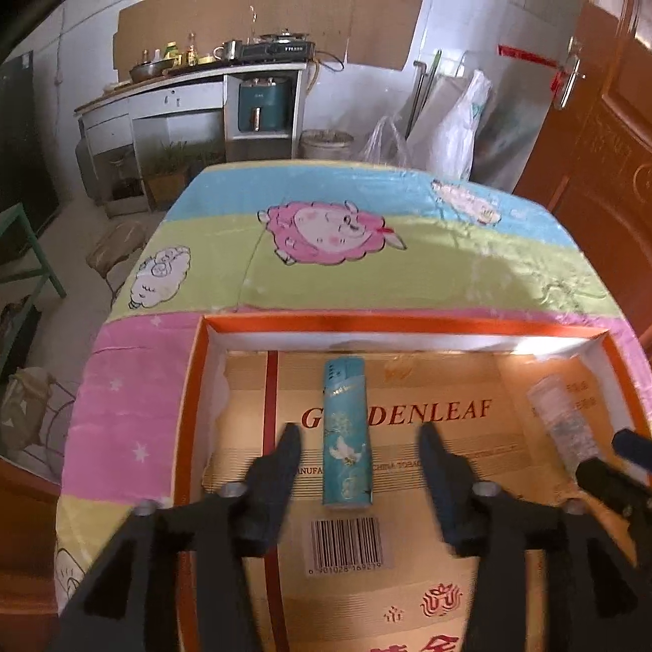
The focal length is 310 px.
How wide do my fingers need to spread to hold the teal box at column 346, row 444, in mm?
21 mm.
The orange-rimmed box at column 466, row 374 — depth?
Options: 189 mm | 20 mm | 89 mm | 42 mm
189 mm
How far is the orange-rimmed box at column 466, row 374 away from the teal box at column 346, row 444?
Options: 94 mm | 43 mm | 202 mm | 20 mm
94 mm
